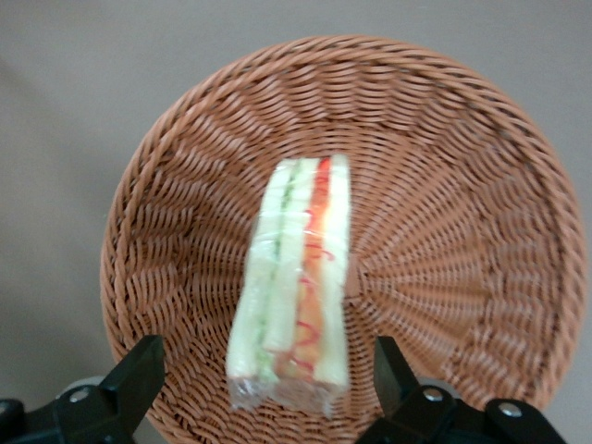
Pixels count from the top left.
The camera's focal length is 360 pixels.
Of the two, pixel (x=227, y=89) and the sandwich near (x=296, y=287), which one is farther back? Tell me briefly.
Pixel (x=227, y=89) is farther.

Which one is closer to the lens, pixel (x=290, y=229) or pixel (x=445, y=421), in this image? Tell me briefly.
Pixel (x=445, y=421) is closer to the camera.

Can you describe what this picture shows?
A plastic-wrapped sandwich with green and reddish fillings lies in a round brown woven basket on a grey surface, with two black gripper fingers at the bottom of the view.

Distance from pixel (x=233, y=237) to the sandwich near (x=296, y=287)? Tell me briefly.
Around 10.7 cm.

So is pixel (x=400, y=237) further from the camera than 11 cm, would you say?
yes

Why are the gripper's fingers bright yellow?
The gripper's fingers are actually black, not yellow.

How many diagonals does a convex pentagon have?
A convex pentagon has five diagonals.

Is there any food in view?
Yes, there is.

